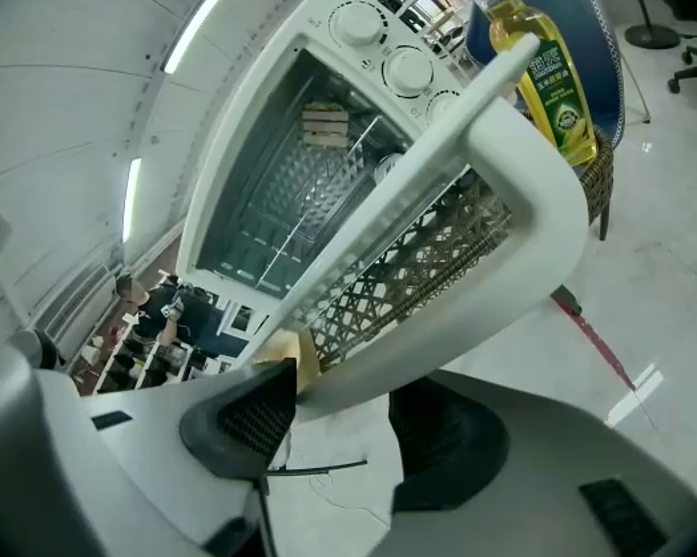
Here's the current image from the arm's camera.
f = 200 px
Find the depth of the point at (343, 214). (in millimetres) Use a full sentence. Along the camera's viewing axis, the point at (343, 214) is 471 mm out.
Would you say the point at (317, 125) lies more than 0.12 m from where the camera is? Yes.
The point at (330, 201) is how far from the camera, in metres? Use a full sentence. The point at (330, 201) has a depth from the camera of 0.460 m.
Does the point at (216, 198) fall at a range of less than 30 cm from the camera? Yes.
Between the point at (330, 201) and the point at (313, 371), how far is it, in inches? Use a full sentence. The segment joining the point at (313, 371) and the point at (330, 201) has a length of 14.6 in.
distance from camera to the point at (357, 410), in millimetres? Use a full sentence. From where the picture was taken, the point at (357, 410) is about 1056 mm away.
